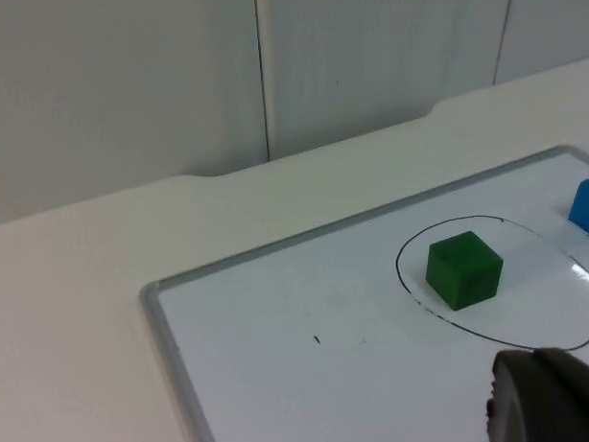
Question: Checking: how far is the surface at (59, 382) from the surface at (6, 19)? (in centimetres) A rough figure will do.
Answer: ~36 cm

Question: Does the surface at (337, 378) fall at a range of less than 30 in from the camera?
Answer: yes

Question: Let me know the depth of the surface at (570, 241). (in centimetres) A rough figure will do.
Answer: ~64 cm

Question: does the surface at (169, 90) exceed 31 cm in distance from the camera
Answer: yes

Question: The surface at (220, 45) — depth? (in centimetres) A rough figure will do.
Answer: ~73 cm

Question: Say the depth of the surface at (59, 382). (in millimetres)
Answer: ~526 mm

